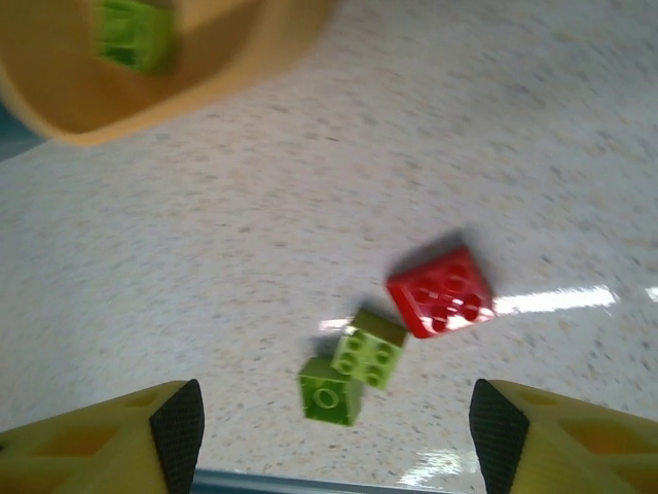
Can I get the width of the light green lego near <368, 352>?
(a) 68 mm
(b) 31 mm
(b)
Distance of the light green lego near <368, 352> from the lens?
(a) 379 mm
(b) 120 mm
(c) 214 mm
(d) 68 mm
(c)
